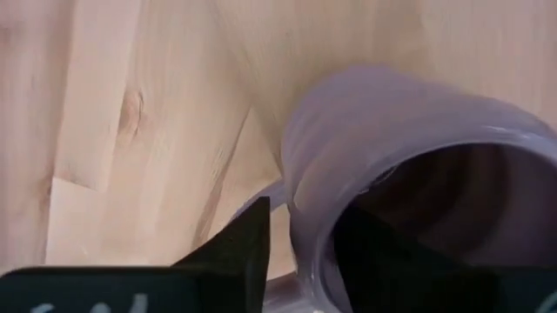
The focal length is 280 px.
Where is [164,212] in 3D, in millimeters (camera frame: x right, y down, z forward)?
(-99, 48, 250)

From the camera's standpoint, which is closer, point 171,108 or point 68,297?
point 68,297

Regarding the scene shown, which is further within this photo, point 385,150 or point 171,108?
point 171,108

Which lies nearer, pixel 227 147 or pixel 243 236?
pixel 243 236

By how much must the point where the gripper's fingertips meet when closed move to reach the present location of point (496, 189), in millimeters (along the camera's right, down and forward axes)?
(78, -6, 3)

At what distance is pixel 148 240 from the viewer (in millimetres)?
261

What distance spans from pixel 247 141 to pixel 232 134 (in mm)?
13

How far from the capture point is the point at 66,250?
266 millimetres

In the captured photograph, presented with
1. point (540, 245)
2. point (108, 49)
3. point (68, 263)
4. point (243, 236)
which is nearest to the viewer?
point (243, 236)

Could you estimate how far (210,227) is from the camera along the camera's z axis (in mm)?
256

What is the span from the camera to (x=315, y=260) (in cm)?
8.5

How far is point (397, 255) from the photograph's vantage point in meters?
0.06

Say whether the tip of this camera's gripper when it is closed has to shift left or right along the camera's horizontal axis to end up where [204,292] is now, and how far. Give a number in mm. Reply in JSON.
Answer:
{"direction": "left", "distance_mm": 20}

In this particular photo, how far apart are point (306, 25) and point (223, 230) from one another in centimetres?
12.4

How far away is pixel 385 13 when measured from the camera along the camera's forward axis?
5.88 inches

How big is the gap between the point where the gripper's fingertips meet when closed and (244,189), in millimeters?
137

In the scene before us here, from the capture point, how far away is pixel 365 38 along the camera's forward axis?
0.15m

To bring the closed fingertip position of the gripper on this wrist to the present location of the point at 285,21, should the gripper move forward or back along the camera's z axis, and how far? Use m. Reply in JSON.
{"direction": "forward", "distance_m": 0.043}

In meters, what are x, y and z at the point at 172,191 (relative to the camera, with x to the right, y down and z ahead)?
(-0.089, 0.029, 0.241)

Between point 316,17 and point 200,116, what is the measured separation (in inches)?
4.41

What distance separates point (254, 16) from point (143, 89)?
10.7cm

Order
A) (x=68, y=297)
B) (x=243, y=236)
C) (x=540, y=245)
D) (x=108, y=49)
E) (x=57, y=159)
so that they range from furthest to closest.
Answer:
(x=57, y=159) > (x=108, y=49) > (x=540, y=245) > (x=243, y=236) > (x=68, y=297)

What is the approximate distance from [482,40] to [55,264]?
389mm

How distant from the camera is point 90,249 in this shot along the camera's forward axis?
0.27m

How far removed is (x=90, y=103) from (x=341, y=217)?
0.21 m

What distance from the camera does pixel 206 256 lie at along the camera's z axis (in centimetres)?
6.1

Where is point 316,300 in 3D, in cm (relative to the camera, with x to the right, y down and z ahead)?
(1.3, 4.6, 9.0)
